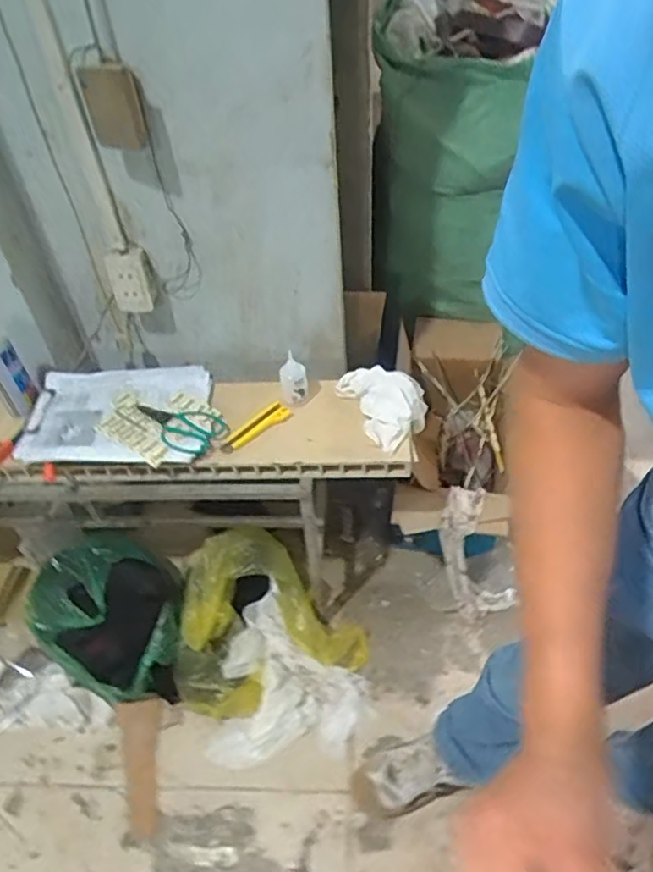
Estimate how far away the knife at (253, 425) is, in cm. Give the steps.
Edges: (220, 448), (287, 407)
Actual size across the line of sight: about 13.8 cm
Size in the image = sqrt((287 - 220)^2 + (448 - 407)^2) = 79 px
Focal length: about 620 px
Depth = focal length * actual size / size in the image = 620 * 13.8 / 79 = 108.3 cm
